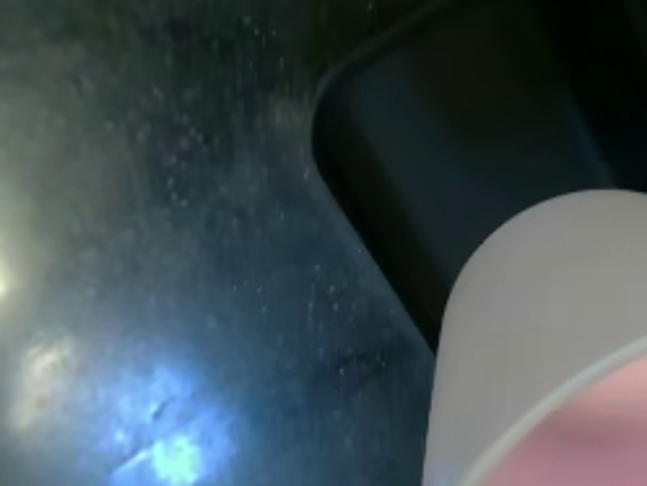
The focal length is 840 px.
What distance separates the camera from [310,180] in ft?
0.79

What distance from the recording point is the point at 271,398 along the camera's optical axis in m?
0.25

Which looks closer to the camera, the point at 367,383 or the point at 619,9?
the point at 619,9

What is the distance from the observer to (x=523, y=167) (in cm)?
24.5

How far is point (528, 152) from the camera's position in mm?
244

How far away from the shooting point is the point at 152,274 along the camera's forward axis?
0.24 m

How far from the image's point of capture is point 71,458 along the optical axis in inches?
9.59

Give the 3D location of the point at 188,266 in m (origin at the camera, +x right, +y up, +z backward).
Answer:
(-0.037, -0.007, -0.238)

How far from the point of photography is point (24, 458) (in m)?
0.24

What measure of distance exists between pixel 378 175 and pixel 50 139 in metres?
0.09

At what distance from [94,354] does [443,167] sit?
0.11 meters

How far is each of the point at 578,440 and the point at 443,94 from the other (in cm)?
11.0

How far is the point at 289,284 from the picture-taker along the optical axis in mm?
244

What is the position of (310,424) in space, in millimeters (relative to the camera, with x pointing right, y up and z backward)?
(-4, -56, -255)

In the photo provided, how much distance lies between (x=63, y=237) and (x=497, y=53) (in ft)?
0.43

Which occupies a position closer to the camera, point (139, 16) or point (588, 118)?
point (139, 16)

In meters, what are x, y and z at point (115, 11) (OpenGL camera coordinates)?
(-0.052, 0.059, -0.223)

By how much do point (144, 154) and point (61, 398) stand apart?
73mm

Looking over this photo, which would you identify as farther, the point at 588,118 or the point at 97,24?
the point at 588,118

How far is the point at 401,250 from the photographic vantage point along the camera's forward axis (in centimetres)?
24.5

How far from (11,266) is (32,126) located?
0.04 m
